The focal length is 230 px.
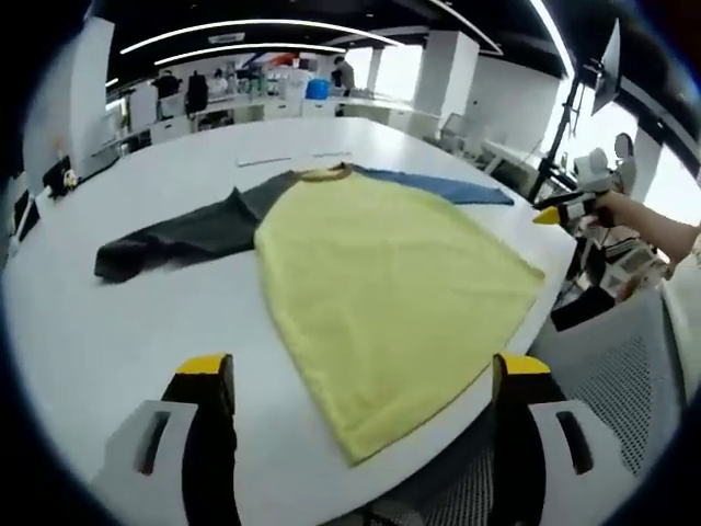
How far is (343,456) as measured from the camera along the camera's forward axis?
0.119 metres

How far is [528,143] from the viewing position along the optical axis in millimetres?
3086

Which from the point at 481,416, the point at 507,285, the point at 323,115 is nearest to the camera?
the point at 481,416

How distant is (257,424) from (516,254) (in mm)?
416

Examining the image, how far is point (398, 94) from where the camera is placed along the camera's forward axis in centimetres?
434.1

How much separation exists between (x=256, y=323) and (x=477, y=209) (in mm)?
449

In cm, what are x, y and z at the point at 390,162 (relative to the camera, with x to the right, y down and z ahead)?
(7.6, -25.0, 56.1)

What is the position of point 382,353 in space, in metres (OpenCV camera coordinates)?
(0.019, 0.080, 0.187)

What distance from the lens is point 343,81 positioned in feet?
10.286

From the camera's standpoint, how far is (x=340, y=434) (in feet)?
0.430

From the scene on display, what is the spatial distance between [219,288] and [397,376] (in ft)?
0.630

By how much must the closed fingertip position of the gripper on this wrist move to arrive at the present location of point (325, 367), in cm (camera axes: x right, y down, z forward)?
(-2.5, 3.6, 4.7)

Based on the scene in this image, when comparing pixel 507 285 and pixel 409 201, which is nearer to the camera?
pixel 507 285

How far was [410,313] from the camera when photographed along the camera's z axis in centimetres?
22.2

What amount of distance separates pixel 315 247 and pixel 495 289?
0.771 ft

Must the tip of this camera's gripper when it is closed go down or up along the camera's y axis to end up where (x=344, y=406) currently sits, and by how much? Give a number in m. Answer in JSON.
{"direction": "down", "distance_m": 0.059}

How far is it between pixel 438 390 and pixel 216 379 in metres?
0.166

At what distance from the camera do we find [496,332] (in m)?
0.214

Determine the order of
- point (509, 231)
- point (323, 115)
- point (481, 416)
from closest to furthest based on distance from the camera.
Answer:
point (481, 416) → point (509, 231) → point (323, 115)

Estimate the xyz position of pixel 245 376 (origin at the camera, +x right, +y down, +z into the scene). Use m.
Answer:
(-0.092, 0.093, 0.153)

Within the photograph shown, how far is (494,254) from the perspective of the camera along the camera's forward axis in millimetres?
323

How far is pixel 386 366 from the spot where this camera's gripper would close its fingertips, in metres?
0.069

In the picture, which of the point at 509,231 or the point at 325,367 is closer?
the point at 325,367

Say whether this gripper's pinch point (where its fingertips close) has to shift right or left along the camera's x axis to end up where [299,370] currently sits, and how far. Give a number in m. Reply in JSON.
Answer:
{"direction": "left", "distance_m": 0.046}

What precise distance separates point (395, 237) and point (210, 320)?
24.7cm

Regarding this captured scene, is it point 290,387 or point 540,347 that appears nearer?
point 290,387

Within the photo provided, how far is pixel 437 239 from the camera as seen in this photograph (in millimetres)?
326
